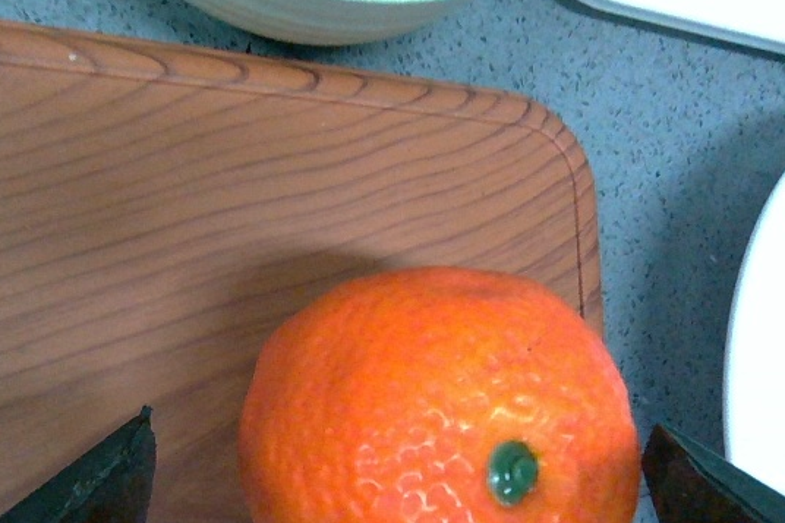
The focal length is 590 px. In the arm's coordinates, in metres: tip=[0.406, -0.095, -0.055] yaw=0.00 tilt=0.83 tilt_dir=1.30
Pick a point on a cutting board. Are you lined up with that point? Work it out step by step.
Cutting board: at (103, 211)
Where the gripper would land, going straight down: (398, 440)
Gap right in the picture: about -0.057 m
Gap up in the picture: about 0.055 m
Picture right, in the arm's axes = (cos(yaw), sin(yaw)) = (cos(0.00), sin(0.00)) = (1.000, 0.000)
Picture up, in the arm's axes = (-sin(yaw), cos(yaw)) = (0.000, 1.000)
Move = gap right * picture right + gap up * picture up = -0.057 * (1.000, 0.000) + 0.055 * (0.000, 1.000) = (-0.057, 0.055) m
Goal = tip + move = (0.406, -0.095) + (-0.057, 0.055) = (0.349, -0.040) m
Length of the move = sqrt((-0.057)^2 + 0.055^2) = 0.079 m
Lined up (within 0.02 m)? 0.079 >= 0.02, so no
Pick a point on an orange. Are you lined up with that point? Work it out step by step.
Orange: at (419, 380)
Where the gripper would land, going straight down: (398, 440)
Gap right in the picture: about -0.004 m
Gap up in the picture: about 0.007 m
Picture right, in the arm's axes = (cos(yaw), sin(yaw)) = (cos(0.00), sin(0.00)) = (1.000, 0.000)
Picture up, in the arm's axes = (-sin(yaw), cos(yaw)) = (0.000, 1.000)
Move = gap right * picture right + gap up * picture up = -0.004 * (1.000, 0.000) + 0.007 * (0.000, 1.000) = (-0.004, 0.007) m
Goal = tip + move = (0.406, -0.095) + (-0.004, 0.007) = (0.402, -0.088) m
Length of the move = sqrt((-0.004)^2 + 0.007^2) = 0.008 m
Lined up (within 0.02 m)? 0.008 < 0.02, so yes
